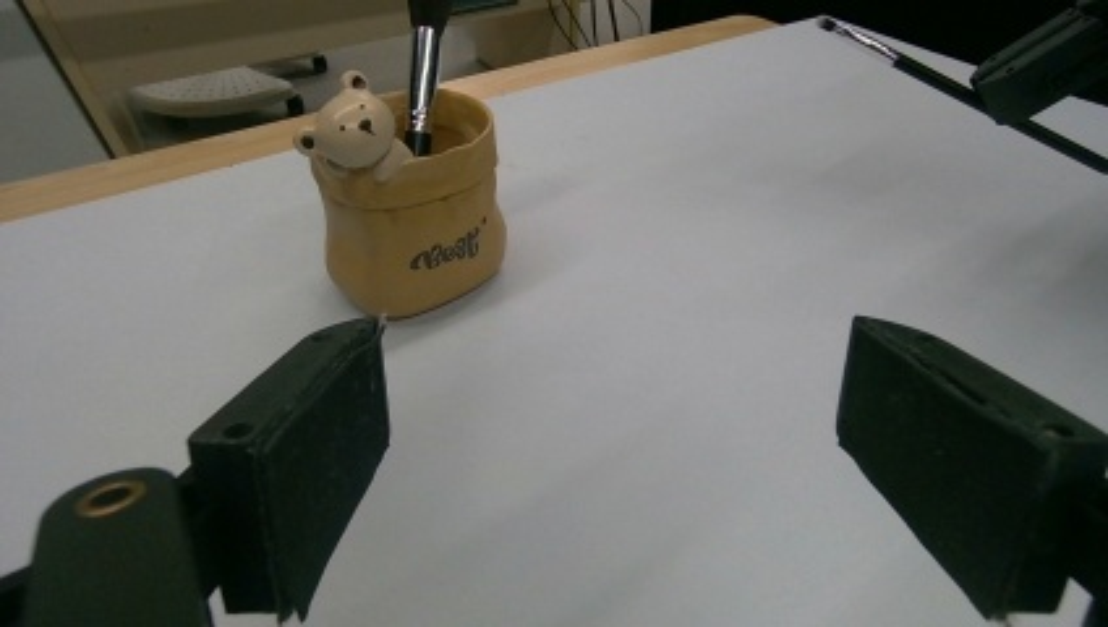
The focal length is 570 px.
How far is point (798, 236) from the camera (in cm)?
31.5
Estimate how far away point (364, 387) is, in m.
0.088
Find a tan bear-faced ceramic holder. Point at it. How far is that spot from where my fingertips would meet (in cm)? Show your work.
Where the fingertips would meet: at (603, 351), depth ≈ 11.4 cm
Tan bear-faced ceramic holder: at (416, 233), depth ≈ 23.4 cm
Ahead = object depth - fingertip depth = 23.4 - 11.4 = 12.0 cm
Right of the fingertips ≈ -6.6 cm
Down from the fingertips ≈ -4.0 cm
Total distance = sqrt(ahead^2 + right^2 + down^2) = sqrt(12.0^2 + (-6.6)^2 + (-4.0)^2) = 14.3 cm
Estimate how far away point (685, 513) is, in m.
0.197
